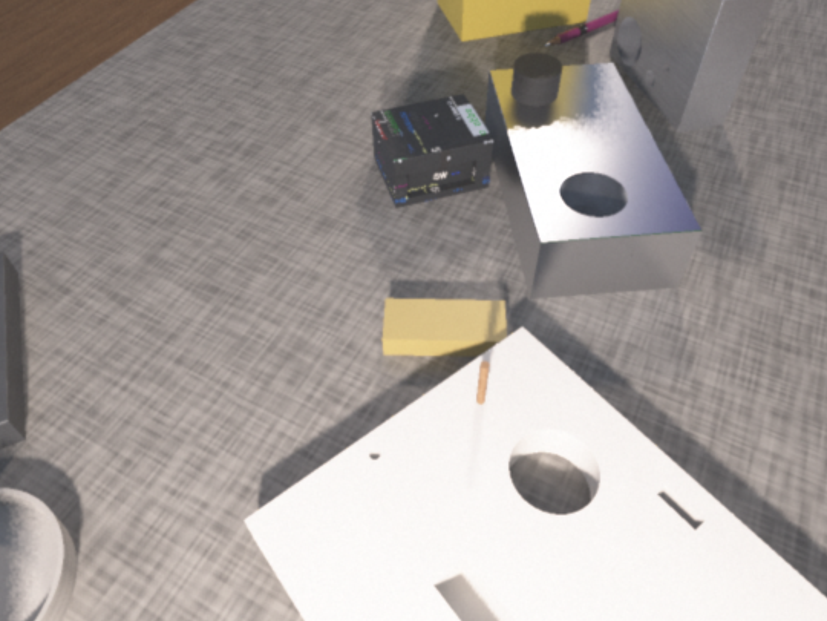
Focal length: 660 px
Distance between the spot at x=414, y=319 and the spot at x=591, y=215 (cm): 12.3 cm
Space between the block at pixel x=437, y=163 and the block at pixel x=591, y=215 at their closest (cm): 0.7 cm
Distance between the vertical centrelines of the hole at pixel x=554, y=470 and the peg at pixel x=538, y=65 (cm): 23.9 cm
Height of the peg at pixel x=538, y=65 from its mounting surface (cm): 1.9 cm
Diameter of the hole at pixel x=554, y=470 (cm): 3.8 cm
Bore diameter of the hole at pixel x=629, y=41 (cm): 3.5 cm
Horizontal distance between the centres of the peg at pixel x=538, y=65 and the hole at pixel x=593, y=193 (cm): 9.6 cm
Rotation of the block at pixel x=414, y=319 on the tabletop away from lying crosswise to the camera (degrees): 2 degrees
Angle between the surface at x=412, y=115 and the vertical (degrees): 90 degrees
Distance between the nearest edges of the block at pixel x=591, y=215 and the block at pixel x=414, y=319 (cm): 2.0 cm
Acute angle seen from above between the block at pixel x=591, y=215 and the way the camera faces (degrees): 4 degrees
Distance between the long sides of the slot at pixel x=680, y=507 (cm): 0.6 cm
